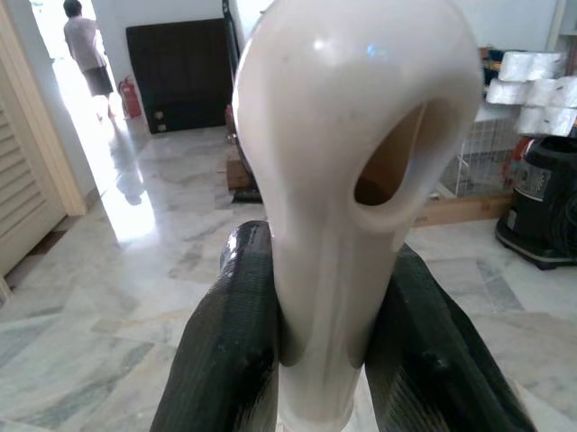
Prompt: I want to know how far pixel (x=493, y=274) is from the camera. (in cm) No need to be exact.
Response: Around 125 centimeters.

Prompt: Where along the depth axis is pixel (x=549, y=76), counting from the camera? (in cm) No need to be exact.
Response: Around 133 centimeters.

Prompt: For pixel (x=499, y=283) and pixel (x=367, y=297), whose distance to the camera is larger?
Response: Pixel (x=499, y=283).

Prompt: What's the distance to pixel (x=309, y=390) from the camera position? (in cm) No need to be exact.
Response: Around 8 centimeters.

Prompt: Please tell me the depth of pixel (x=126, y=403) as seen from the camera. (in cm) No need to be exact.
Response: Around 93 centimeters.

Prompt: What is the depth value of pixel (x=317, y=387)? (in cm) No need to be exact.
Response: Around 8 centimeters.

